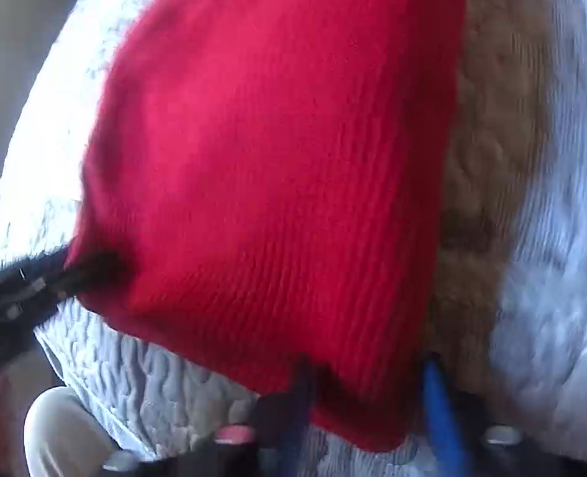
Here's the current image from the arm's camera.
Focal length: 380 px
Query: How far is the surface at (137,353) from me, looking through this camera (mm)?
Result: Depth: 217 mm.
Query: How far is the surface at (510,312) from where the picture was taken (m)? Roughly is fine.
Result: It's 0.11 m away.
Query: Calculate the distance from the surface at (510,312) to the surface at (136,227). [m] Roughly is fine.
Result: Straight line: 0.18 m.
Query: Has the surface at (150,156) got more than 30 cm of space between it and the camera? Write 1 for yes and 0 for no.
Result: 0
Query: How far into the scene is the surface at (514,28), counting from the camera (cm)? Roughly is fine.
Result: 12 cm, roughly.
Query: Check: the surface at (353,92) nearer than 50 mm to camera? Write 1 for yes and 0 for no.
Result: 0
